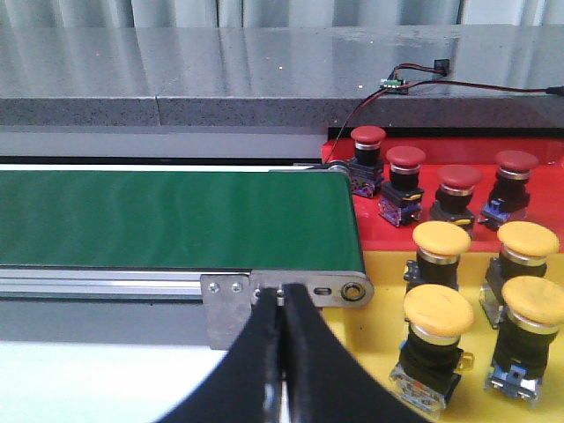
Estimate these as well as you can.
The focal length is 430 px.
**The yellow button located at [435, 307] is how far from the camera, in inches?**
Roughly 9.8 in.

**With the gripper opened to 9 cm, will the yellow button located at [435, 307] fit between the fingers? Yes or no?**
yes

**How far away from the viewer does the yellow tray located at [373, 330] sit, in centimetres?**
Close to 33.3 cm.

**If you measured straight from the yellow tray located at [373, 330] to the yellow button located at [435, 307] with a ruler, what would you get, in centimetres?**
I'd say 9.5 cm.

